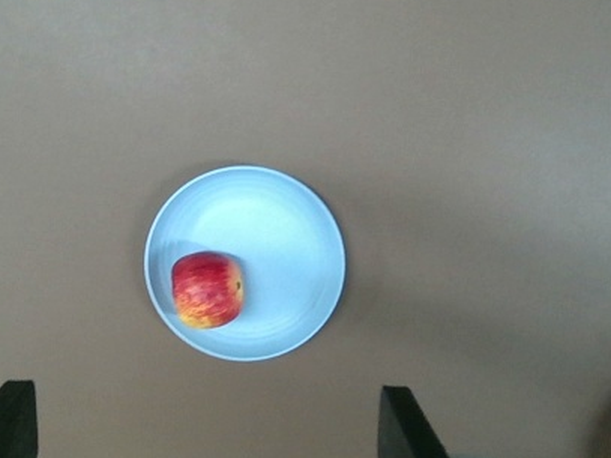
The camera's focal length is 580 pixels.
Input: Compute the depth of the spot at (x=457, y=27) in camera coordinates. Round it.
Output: 23 inches
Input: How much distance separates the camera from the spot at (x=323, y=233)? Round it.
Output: 23 inches
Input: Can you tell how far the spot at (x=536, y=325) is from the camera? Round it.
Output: 25 inches
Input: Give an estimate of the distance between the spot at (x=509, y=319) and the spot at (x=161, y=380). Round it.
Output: 15 inches
